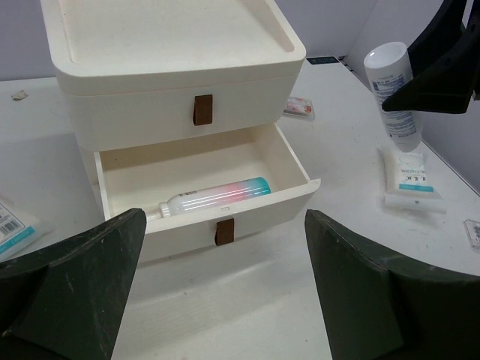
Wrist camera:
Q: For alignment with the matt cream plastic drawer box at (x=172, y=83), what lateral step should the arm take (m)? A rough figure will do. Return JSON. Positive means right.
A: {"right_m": -0.06}
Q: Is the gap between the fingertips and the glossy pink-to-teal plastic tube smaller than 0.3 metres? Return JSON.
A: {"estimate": true}
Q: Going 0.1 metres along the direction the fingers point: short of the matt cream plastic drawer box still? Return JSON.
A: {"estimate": true}
